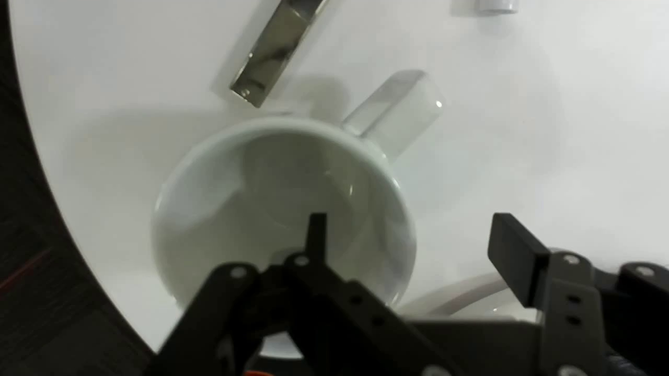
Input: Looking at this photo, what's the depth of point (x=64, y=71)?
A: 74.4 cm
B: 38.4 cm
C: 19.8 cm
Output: C
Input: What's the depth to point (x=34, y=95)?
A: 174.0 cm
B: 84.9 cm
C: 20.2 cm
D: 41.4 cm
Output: C
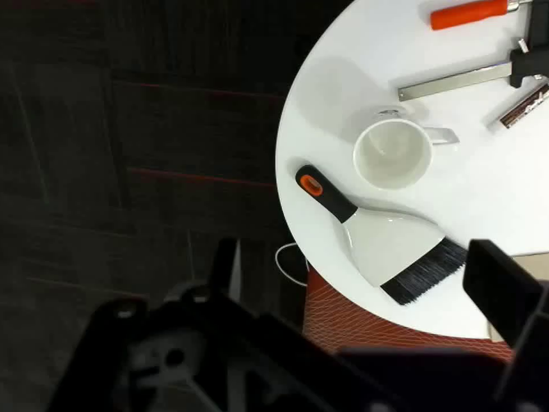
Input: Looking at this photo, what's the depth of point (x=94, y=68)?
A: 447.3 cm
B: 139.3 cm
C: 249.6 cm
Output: B
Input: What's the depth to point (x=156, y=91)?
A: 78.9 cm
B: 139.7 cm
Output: B
